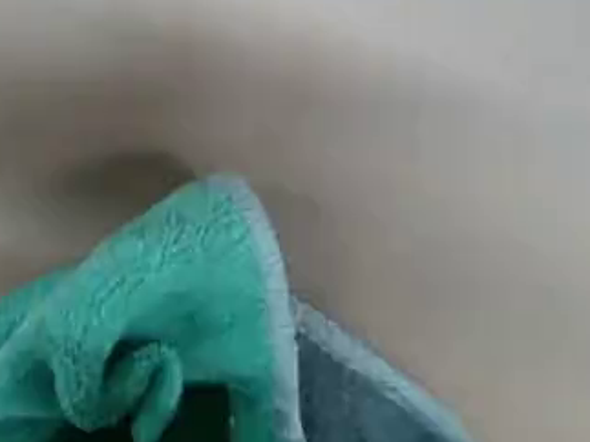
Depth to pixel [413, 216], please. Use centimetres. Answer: 16.4 centimetres
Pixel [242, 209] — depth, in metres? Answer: 0.131 metres
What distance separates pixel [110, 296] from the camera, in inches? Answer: 4.9 inches
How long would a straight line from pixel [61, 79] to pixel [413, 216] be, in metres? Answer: 0.083 metres
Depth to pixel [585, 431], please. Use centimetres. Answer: 19.1 centimetres
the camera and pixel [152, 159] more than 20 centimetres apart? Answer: no
